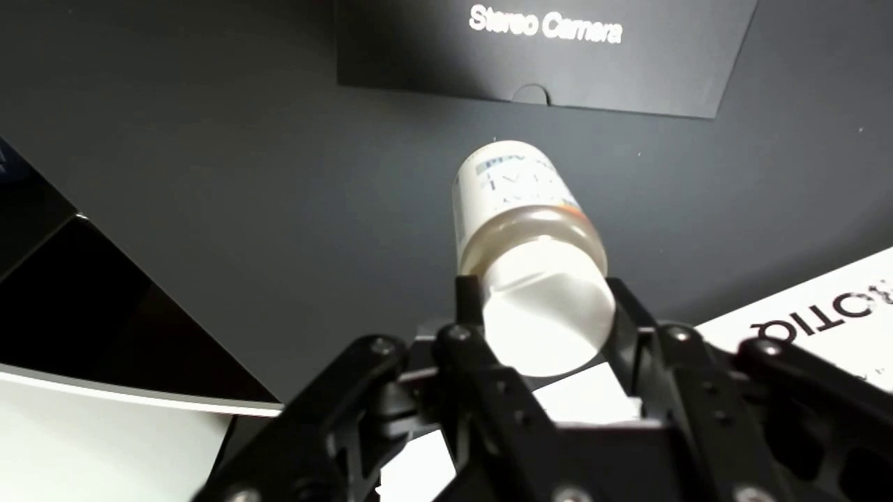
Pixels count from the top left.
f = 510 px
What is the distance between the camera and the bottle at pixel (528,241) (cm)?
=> Around 16.2 centimetres
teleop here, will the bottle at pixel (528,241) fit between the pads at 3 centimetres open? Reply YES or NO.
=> NO
